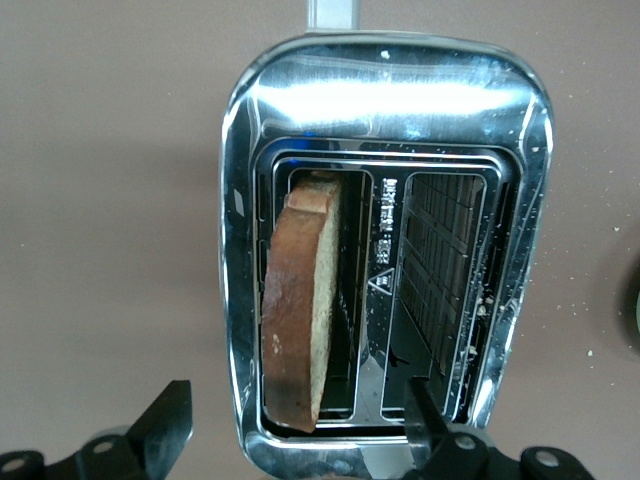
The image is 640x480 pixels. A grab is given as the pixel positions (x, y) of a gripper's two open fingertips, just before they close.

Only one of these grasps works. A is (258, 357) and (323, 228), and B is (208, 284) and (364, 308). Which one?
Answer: B

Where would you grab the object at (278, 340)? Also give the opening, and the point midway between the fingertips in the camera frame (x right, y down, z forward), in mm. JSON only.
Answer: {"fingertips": [[239, 308], [336, 314]], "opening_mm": 42, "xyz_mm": [-15, 29, 167]}

